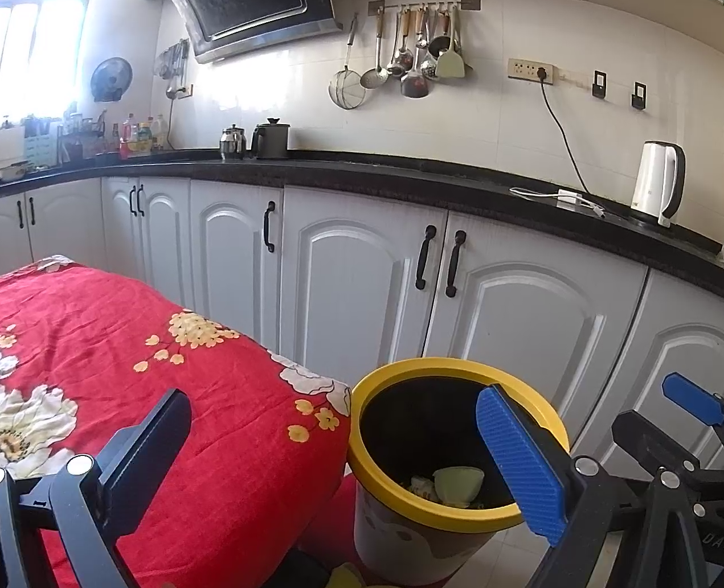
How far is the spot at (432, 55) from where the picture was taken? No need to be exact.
about 953 mm
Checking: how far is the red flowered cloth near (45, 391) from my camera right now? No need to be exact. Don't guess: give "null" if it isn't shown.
about 222 mm
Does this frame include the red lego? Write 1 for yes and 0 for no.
0
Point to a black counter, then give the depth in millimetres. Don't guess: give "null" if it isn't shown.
(444, 181), 592 mm
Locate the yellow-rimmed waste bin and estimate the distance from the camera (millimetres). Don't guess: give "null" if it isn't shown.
(461, 517), 247 mm
